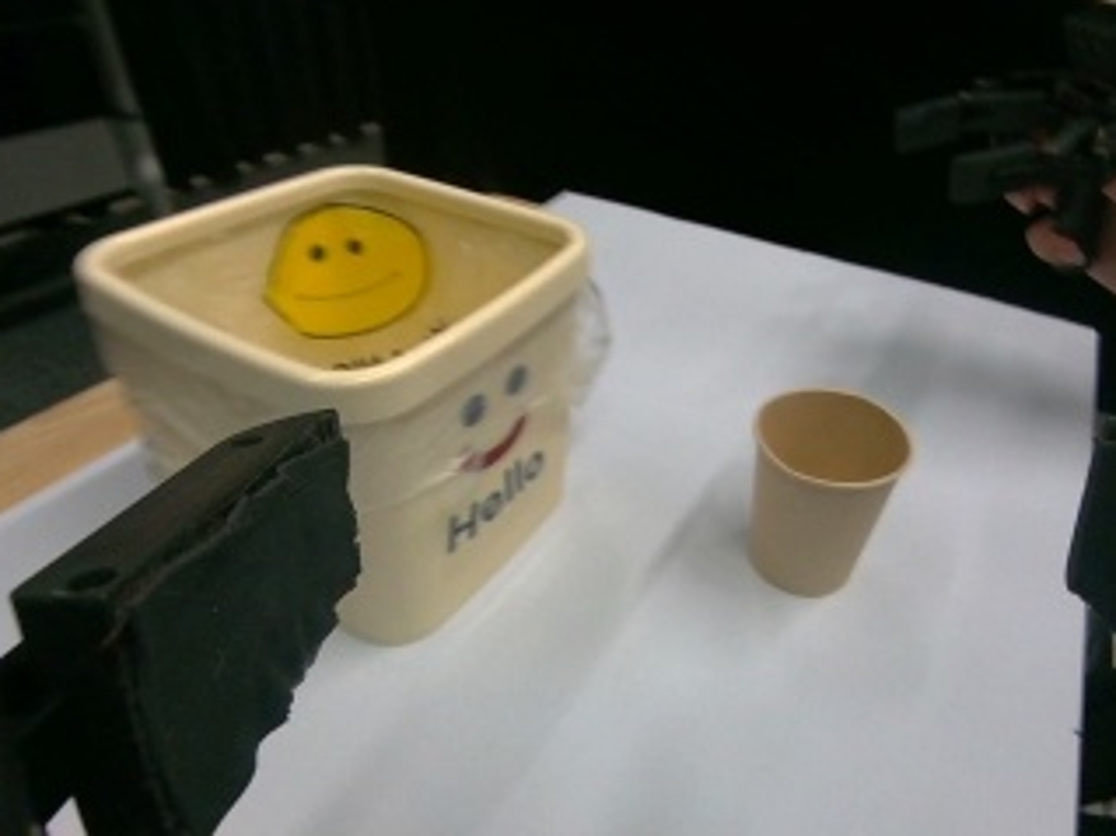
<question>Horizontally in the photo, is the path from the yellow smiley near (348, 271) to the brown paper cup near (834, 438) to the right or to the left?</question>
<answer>right</answer>
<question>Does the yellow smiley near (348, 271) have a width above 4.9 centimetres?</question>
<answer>Yes.</answer>
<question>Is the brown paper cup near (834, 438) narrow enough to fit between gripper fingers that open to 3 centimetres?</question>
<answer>No.</answer>
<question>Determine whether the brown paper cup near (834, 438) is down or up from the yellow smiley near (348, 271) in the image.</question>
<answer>down</answer>
